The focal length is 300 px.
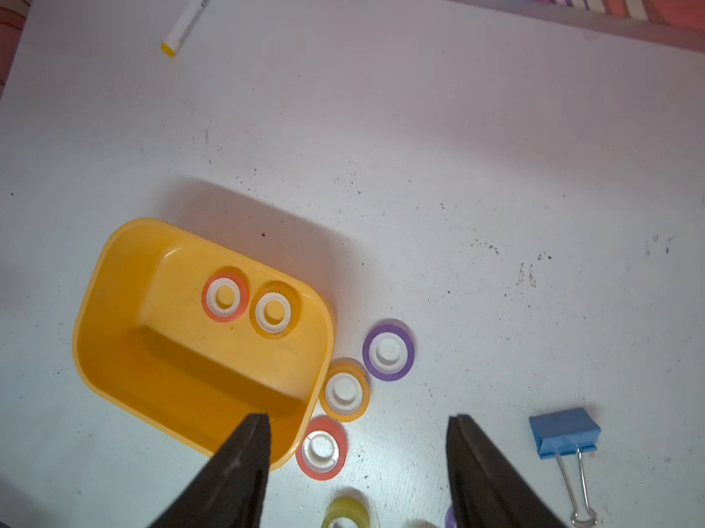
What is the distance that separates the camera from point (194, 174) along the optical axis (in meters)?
0.362

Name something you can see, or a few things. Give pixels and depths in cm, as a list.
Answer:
- tray [105,293]: 32.8 cm
- red roll [321,449]: 31.6 cm

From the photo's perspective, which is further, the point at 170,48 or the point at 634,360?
the point at 170,48

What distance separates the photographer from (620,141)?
0.290 m

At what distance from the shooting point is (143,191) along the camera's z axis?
371mm

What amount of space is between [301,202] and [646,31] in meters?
0.408

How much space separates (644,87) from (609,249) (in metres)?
0.162

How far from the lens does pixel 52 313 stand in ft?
1.244

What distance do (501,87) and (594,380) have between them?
29.8 cm

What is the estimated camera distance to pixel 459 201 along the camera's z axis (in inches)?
12.25

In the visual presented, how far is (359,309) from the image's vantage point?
32.0 cm

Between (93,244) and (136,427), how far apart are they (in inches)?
8.25

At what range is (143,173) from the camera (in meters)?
0.372

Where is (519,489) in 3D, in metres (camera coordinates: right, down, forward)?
(0.036, 0.046, 0.063)

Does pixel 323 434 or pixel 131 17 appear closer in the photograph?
pixel 323 434

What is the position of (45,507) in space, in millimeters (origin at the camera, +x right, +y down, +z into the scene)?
(-355, 264, 363)

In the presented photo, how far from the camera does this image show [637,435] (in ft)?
0.884

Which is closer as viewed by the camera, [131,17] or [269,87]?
[269,87]
